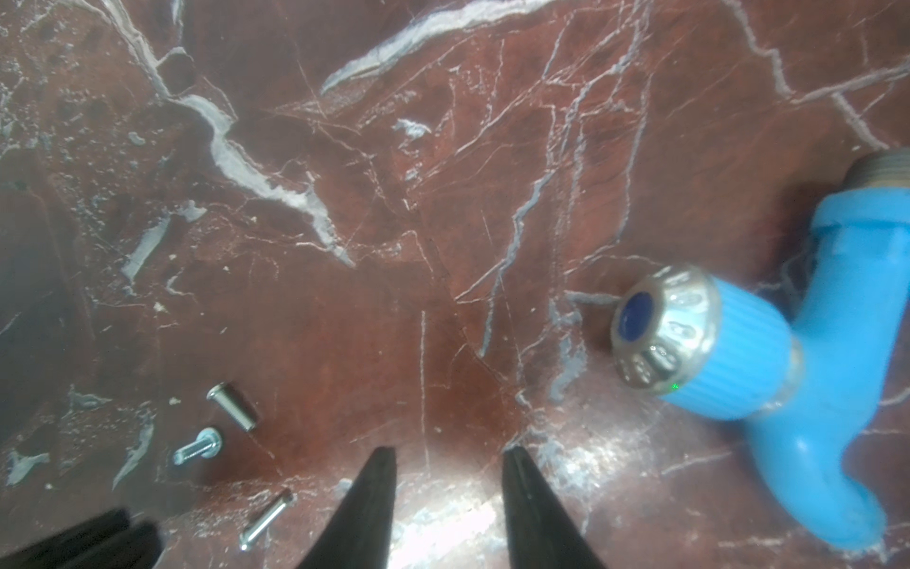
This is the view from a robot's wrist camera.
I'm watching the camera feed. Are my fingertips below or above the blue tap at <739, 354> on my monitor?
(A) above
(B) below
B
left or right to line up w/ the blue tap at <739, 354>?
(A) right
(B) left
A
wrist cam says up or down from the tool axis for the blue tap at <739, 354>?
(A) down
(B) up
B
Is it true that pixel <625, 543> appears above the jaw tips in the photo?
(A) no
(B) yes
A
